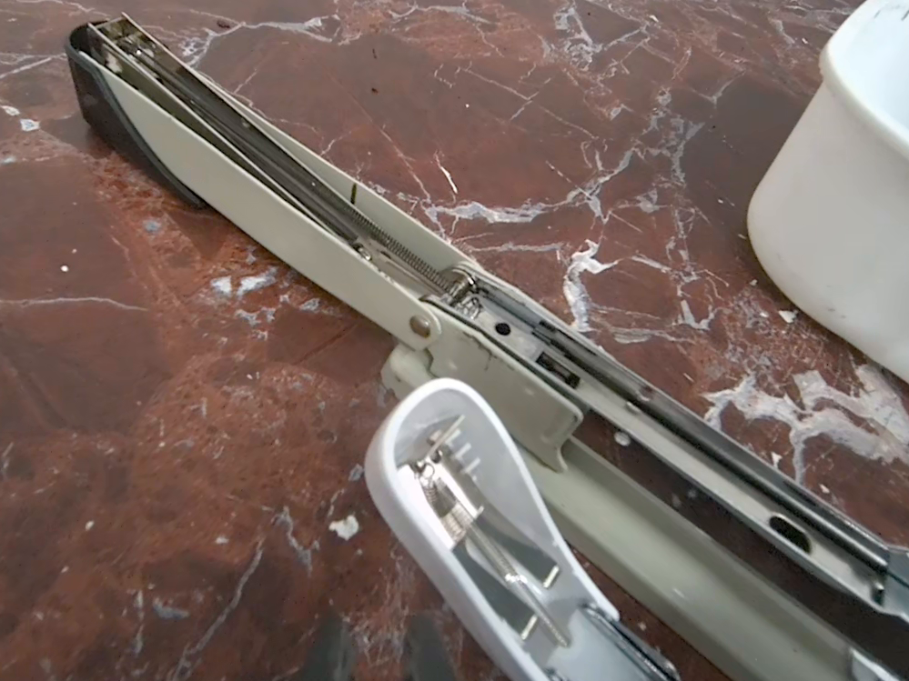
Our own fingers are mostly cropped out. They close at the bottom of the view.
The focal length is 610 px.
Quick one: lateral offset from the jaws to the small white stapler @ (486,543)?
Right: 2.2 centimeters.
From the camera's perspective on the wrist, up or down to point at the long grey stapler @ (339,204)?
Up.
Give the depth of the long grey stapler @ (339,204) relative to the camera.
16.7 centimeters.
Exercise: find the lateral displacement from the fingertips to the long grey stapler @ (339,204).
Left: 0.8 centimeters.
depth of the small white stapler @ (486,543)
11.8 centimeters.
